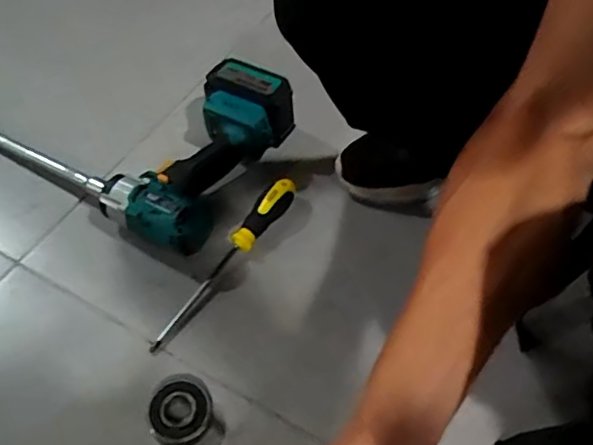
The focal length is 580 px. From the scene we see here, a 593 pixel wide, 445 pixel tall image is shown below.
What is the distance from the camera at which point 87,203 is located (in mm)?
677

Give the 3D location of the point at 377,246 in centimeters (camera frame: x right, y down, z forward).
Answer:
(9.0, 2.7, 64.9)

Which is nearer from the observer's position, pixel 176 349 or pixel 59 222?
pixel 176 349

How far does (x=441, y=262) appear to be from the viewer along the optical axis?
0.33 metres

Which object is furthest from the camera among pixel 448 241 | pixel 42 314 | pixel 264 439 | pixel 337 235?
pixel 337 235

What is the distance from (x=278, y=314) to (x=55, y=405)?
230mm

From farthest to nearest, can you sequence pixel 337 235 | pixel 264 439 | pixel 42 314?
pixel 337 235, pixel 42 314, pixel 264 439

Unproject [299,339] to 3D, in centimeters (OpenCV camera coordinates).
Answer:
(0.3, 11.8, 58.7)

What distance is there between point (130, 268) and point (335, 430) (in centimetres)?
27.2

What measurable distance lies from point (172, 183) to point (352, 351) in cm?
26.8

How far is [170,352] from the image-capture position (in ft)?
1.90

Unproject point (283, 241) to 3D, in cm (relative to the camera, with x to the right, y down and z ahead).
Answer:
(-1.5, 2.2, 66.2)

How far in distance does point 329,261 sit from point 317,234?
0.129 feet

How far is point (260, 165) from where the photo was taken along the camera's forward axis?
0.72 metres

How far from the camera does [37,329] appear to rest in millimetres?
579

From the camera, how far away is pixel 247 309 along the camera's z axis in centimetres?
60.8

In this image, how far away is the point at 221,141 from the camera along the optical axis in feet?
2.24

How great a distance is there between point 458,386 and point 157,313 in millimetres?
360

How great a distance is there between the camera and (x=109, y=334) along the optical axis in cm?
58.5

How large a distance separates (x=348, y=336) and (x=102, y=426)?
249 millimetres

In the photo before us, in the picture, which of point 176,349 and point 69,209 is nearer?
point 176,349

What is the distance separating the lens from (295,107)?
70.4 centimetres

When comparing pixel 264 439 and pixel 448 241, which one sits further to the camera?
pixel 264 439
